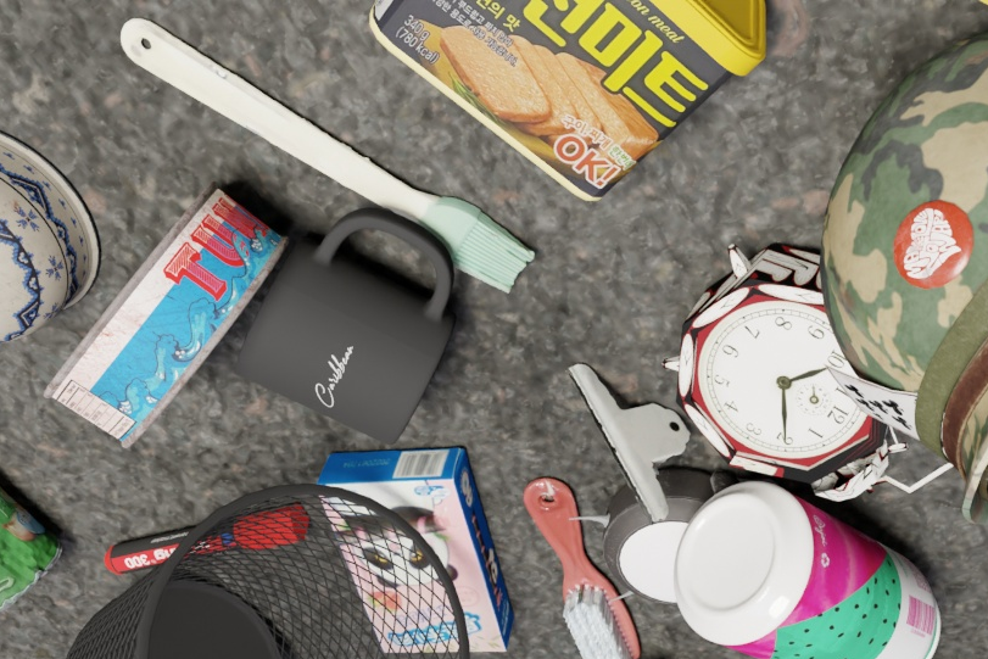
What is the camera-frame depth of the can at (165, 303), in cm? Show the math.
Opposite edges: (251, 212), (87, 421)
True size parallel to the image plane ≈ 12.9 cm
Apparent size = sqrt((251 - 87)^2 + (421 - 212)^2) = 266 px
Focal length ≈ 1120 px
Depth = focal length * true size / apparent size = 1120 * 12.9 / 266 = 54.3 cm
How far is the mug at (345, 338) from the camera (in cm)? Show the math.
Opposite edges: (406, 218), (311, 408)
True size parallel to the image plane ≈ 10.9 cm
Apparent size = sqrt((406 - 311)^2 + (408 - 218)^2) = 212 px
Depth = focal length * true size / apparent size = 1120 * 10.9 / 212 = 57.6 cm
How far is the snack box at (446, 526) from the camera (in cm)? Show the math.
Opposite edges: (330, 455), (506, 649)
True size parallel to the image plane ≈ 16.6 cm
Apparent size = sqrt((506 - 330)^2 + (649 - 455)^2) = 262 px
Depth = focal length * true size / apparent size = 1120 * 16.6 / 262 = 71.0 cm
